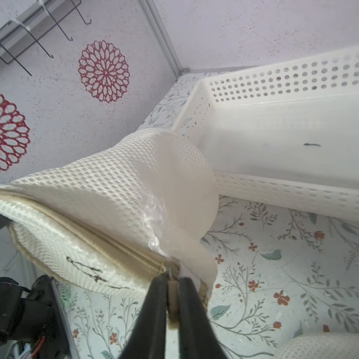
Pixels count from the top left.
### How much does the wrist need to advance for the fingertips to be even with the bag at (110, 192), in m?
0.041 m.

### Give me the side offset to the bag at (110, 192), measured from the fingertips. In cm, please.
Left: 3.8 cm.

